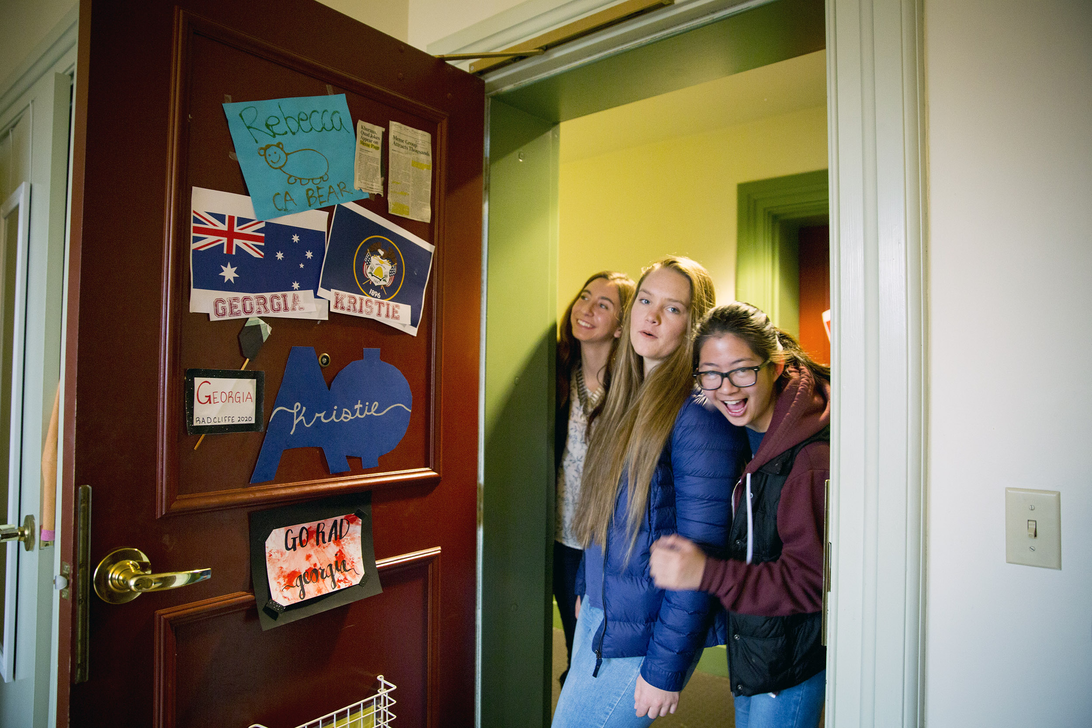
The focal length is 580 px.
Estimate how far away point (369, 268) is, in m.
1.21
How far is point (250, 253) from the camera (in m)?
1.04
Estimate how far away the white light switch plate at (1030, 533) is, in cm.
76.8
